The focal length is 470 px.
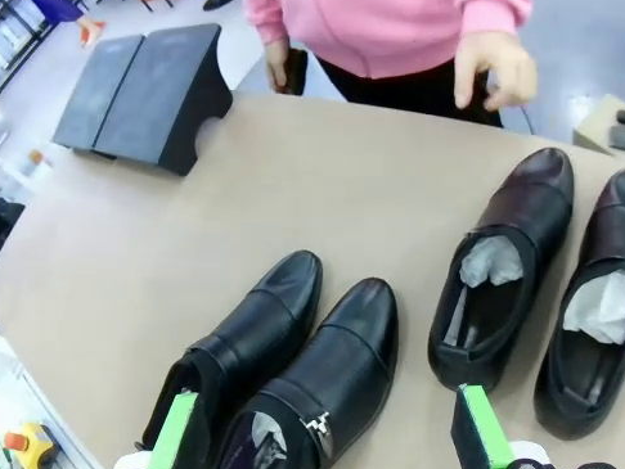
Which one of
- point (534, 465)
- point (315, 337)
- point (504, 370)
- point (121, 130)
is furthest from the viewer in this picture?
point (121, 130)

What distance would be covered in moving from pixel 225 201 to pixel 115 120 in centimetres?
31.0

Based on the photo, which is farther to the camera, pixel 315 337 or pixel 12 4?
pixel 12 4

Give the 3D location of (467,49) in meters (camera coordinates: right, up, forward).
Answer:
(0.176, 0.215, 0.486)

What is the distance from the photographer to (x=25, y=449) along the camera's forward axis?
26.86 inches

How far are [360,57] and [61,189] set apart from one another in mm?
670

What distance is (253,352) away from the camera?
0.438 meters

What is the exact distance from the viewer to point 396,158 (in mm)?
558

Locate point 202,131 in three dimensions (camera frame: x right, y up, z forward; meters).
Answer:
(-0.183, 0.173, 0.750)

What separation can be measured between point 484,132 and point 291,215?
10.17 inches

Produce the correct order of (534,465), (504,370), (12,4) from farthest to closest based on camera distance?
(12,4)
(504,370)
(534,465)

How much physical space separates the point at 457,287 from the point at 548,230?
9.7cm

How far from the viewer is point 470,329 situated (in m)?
0.354

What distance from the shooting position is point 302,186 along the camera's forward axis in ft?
1.964

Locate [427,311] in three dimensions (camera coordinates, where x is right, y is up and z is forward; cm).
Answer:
(11.4, -7.5, 44.4)

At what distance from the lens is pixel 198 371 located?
16.21 inches

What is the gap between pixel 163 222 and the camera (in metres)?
0.681

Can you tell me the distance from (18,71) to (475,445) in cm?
627.1

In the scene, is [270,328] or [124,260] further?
[124,260]

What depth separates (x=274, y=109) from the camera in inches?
27.82

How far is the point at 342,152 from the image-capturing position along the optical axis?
600mm

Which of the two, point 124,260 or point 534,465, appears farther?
point 124,260

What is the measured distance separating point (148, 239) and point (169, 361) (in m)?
0.213
